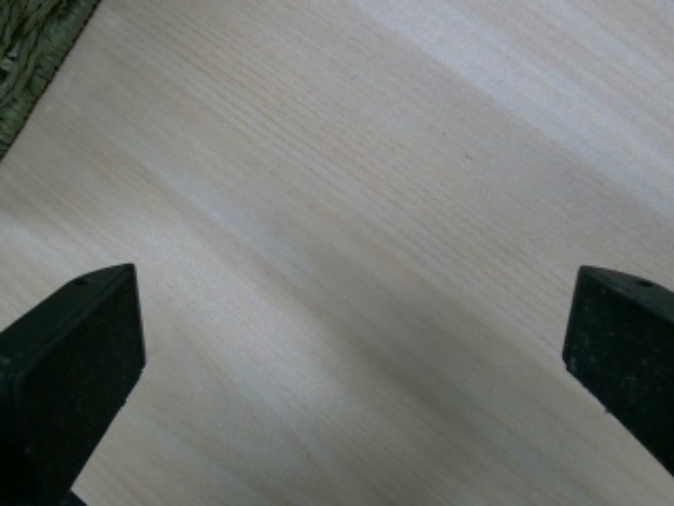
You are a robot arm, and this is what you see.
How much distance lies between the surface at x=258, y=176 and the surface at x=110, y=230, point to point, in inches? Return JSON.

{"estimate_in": 2.2}

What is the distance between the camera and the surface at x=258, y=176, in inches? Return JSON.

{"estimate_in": 5.8}

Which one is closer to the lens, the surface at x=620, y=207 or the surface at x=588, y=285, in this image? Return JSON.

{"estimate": "surface at x=588, y=285"}

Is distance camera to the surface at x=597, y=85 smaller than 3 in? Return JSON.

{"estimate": false}

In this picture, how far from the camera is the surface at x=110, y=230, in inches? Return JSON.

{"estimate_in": 6.1}

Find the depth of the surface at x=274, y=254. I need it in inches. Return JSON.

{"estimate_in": 5.8}

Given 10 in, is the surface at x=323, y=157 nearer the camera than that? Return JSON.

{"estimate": true}

